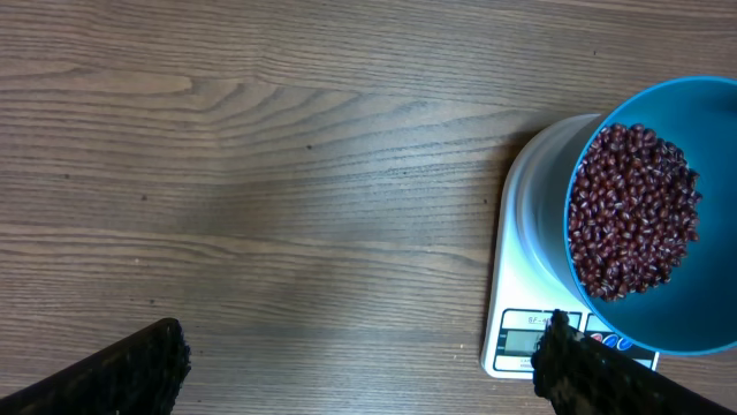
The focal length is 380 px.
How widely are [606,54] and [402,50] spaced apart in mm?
179

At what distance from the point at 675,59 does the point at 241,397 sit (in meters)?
0.471

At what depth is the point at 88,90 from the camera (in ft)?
0.928

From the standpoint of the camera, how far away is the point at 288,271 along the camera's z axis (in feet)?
0.992

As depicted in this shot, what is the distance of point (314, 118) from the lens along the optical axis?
0.983 ft

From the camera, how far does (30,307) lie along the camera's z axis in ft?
0.933

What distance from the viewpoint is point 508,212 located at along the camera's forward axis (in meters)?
0.297

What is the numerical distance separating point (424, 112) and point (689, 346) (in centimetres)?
23.7

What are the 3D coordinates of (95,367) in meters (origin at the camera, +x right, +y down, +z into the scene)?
(-0.050, 0.029, 0.067)

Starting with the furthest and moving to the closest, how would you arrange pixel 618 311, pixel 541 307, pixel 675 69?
pixel 675 69
pixel 541 307
pixel 618 311

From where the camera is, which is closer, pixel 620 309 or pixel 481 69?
pixel 620 309

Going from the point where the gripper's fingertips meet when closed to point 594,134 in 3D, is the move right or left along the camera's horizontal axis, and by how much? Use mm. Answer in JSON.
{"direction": "right", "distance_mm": 129}

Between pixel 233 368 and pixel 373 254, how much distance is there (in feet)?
0.480

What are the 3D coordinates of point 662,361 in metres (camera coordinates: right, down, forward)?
(0.268, 0.140, 0.338)

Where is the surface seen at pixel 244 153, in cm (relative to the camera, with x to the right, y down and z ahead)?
(-9.9, -4.3, 29.6)

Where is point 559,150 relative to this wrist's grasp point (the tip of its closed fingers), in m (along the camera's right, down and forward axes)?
(0.126, -0.072, 0.150)

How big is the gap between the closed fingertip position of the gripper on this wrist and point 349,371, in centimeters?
23.9

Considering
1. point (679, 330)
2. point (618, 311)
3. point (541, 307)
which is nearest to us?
point (679, 330)

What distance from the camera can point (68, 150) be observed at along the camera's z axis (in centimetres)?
28.3

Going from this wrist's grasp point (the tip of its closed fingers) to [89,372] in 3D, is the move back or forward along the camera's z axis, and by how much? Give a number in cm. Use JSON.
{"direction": "back", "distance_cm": 3.0}

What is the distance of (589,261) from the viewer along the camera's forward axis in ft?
0.876

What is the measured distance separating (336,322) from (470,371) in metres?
0.124

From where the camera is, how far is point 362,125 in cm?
30.3

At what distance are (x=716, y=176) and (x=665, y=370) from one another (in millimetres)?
187

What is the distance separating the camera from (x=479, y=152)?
313 millimetres

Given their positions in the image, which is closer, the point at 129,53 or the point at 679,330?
the point at 679,330
